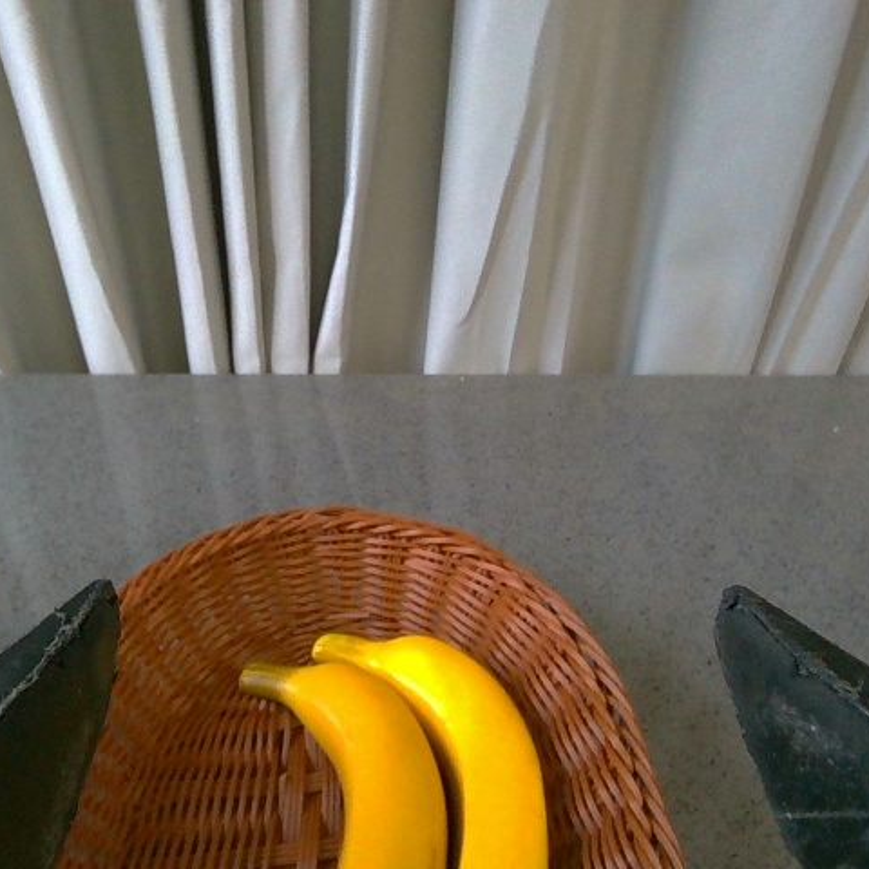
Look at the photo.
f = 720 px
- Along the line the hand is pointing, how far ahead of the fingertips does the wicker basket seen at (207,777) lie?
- 12.4 cm
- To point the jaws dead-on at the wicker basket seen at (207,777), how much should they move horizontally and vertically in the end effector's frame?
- 7.5 cm to the left and 21.7 cm down
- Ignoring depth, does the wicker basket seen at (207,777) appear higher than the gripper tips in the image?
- no
